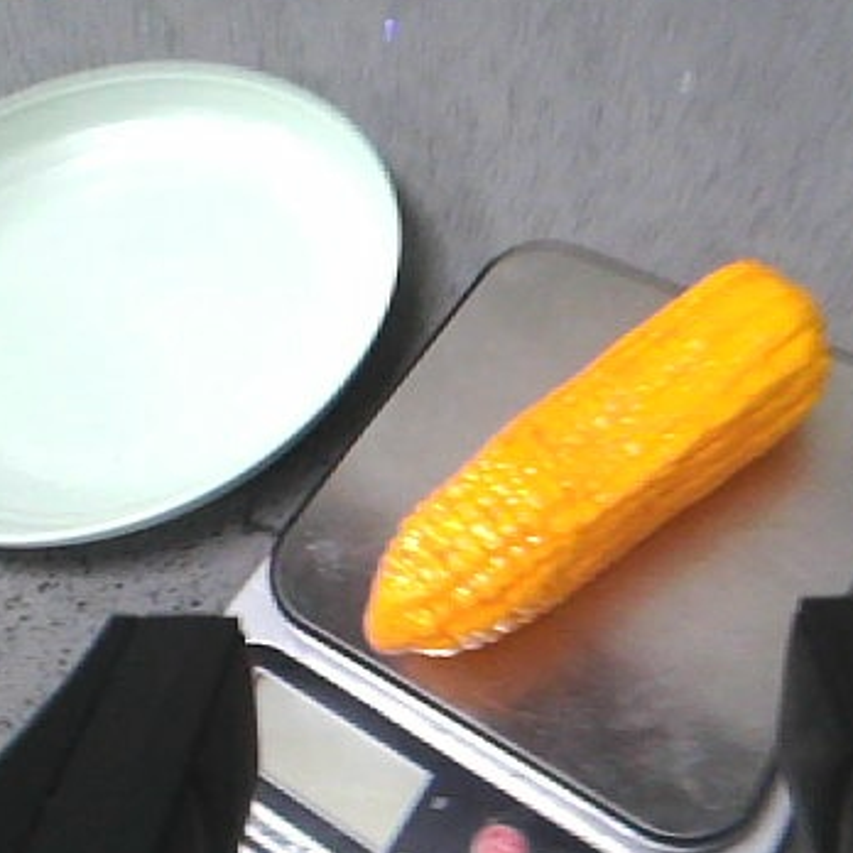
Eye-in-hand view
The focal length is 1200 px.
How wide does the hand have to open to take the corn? Approx. 40 mm.
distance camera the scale Approx. 283 mm.
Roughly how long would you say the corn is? Approx. 132 mm.
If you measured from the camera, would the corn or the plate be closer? The corn.
